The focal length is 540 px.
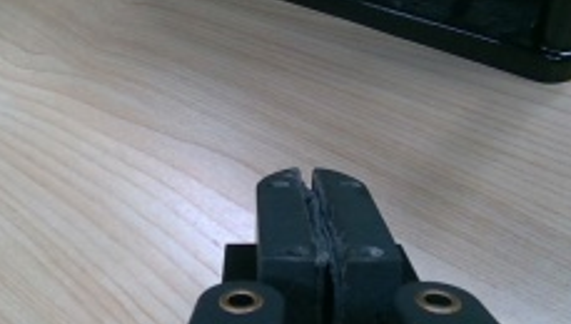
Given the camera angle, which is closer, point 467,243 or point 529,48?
point 467,243

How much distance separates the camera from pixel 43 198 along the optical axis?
0.225 meters

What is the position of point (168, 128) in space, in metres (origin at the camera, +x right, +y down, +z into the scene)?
(-0.050, -0.014, 0.232)

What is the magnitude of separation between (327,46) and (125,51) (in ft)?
0.328

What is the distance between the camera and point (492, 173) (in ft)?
0.623

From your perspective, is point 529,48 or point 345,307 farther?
point 529,48

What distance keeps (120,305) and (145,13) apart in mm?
153

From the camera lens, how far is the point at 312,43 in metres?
0.241

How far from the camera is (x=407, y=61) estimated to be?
0.224 m

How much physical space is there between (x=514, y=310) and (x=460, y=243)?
26 mm

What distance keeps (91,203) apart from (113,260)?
31mm

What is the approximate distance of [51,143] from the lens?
0.792 feet

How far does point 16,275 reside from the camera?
0.679 feet

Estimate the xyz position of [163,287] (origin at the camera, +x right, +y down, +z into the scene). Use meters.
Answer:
(-0.044, 0.045, 0.191)

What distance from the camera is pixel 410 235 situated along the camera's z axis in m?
0.184

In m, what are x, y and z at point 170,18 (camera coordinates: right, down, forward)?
(-0.057, -0.071, 0.270)

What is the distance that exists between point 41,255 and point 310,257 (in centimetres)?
16.6

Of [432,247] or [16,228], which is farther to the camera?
[16,228]

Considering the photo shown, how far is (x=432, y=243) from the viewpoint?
0.181m

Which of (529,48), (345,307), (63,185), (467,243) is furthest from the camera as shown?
(63,185)

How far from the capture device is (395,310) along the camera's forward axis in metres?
0.073

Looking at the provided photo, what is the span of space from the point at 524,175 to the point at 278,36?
121 millimetres

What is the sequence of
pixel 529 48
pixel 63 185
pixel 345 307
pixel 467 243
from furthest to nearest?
pixel 63 185
pixel 529 48
pixel 467 243
pixel 345 307
